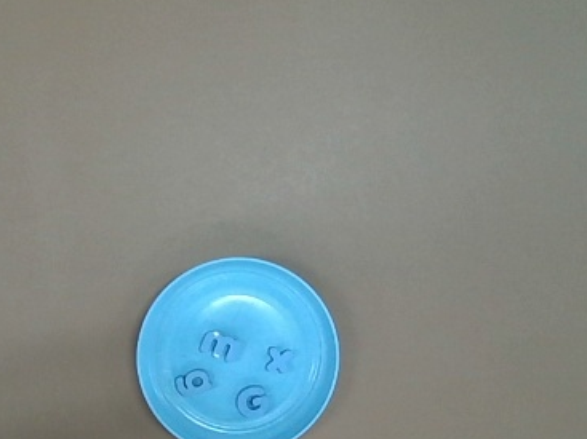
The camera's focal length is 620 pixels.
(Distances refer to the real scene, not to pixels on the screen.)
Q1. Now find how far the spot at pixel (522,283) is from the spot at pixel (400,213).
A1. Around 14.6 centimetres, point to point.

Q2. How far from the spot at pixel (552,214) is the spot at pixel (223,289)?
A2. Best guess: 34.5 centimetres.

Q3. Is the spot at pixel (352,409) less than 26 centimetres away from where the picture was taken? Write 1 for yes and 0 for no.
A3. 0

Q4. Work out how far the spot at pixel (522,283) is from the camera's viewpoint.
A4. Roughly 66.2 centimetres.

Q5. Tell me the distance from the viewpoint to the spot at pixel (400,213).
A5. The depth is 64.6 centimetres.

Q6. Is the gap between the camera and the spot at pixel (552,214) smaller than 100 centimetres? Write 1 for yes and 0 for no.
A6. 1

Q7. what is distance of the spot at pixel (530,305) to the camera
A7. Its depth is about 66.2 centimetres.

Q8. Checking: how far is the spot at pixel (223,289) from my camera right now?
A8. Looks like 61.2 centimetres.

